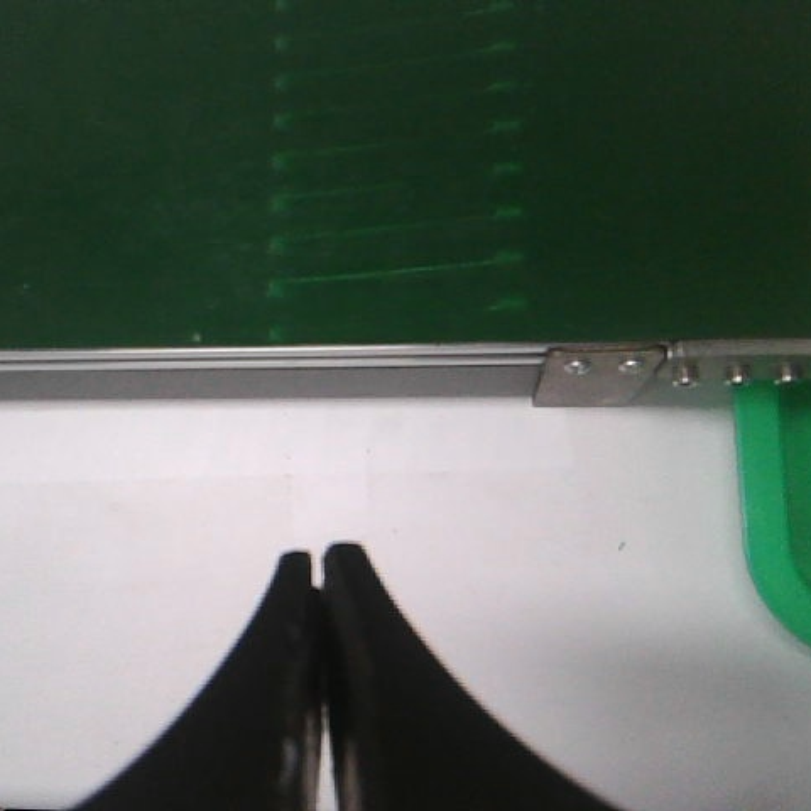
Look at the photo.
Which way, and how far, should the hand shift sideways to be centered on the green tray near (800, 431)? Use millimeters. No need to be exact.
Roughly 166 mm right for the green tray near (800, 431).

What depth does the camera see the green tray near (800, 431) at? Use millimeters. No need to be exact.
296 mm from the camera.

